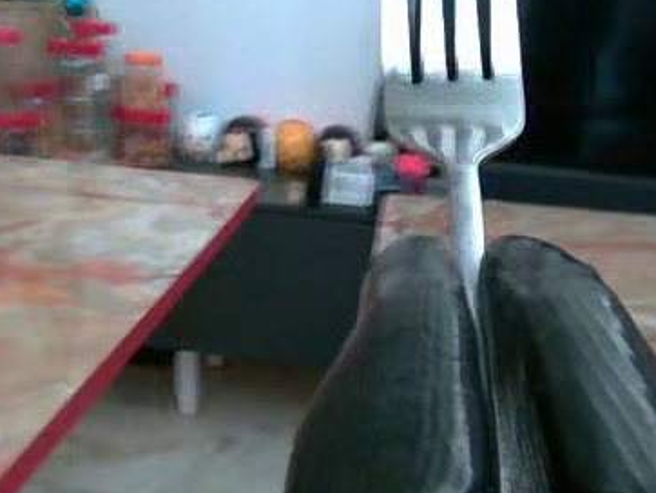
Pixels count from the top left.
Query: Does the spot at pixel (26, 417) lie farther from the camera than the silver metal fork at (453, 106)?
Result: yes
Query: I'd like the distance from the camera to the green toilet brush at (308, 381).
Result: I can't find the green toilet brush in this picture.
